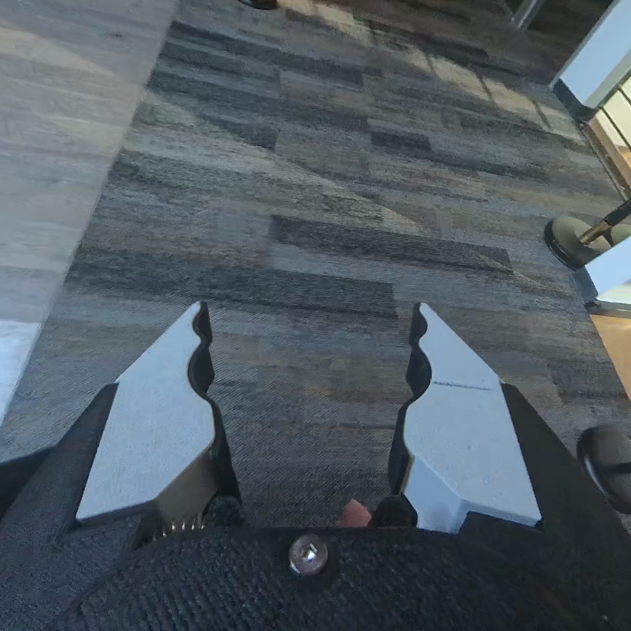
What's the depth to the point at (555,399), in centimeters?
~109.4 centimeters

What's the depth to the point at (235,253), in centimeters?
~109.5 centimeters

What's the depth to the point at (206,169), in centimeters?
~126.1 centimeters

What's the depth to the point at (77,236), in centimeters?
~98.7 centimeters

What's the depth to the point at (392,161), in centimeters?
~155.5 centimeters

